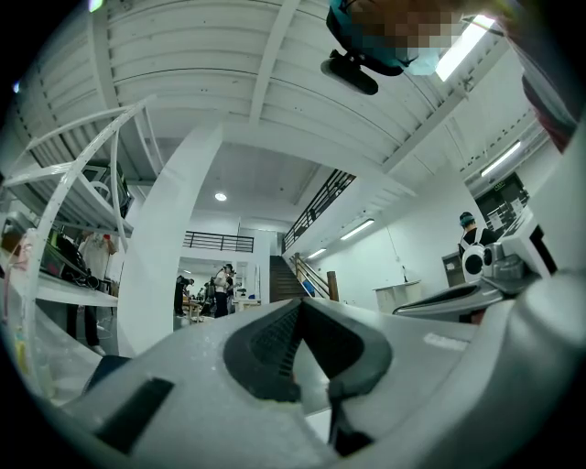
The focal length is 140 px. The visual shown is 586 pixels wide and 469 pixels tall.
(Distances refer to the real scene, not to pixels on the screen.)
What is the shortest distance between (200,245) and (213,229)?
0.912 metres

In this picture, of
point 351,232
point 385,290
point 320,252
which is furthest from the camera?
point 320,252

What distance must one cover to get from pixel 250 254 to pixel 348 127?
17.867 ft

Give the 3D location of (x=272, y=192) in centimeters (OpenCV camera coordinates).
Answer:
(-106.8, -178.1, 602.3)

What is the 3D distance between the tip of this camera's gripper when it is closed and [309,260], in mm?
5547

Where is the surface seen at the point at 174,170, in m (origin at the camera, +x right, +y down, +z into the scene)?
(-0.786, -0.399, 0.678)

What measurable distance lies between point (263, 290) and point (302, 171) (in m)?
4.516

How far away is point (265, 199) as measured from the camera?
6.369 metres

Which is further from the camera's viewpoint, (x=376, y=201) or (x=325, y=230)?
(x=325, y=230)

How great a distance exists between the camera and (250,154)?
13.907 ft

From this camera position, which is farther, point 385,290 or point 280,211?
point 280,211

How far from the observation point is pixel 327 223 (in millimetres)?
3478

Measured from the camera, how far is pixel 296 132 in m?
1.420

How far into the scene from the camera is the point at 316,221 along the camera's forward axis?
3.805 m

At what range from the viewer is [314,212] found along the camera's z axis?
4492 mm

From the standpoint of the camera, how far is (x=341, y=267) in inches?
165.27

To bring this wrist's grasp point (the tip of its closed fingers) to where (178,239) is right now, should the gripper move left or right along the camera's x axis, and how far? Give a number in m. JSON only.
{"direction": "left", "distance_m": 0.730}

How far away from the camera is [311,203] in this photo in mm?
4411

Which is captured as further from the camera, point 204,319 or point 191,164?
point 204,319

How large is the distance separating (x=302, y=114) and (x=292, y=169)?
3.929 m

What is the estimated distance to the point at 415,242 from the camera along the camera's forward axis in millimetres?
2314

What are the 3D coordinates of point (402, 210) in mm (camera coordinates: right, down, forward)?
(2382, -500, 2646)

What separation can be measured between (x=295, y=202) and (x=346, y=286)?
4.551 m

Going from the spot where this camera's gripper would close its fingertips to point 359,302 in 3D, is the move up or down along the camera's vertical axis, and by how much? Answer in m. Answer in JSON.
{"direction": "down", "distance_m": 1.873}

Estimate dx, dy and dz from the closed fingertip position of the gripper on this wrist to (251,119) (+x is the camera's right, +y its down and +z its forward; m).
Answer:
(-0.467, -1.211, 1.038)

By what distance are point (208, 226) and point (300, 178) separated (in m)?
4.594

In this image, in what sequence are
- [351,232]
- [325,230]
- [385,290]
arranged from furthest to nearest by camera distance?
[325,230]
[351,232]
[385,290]
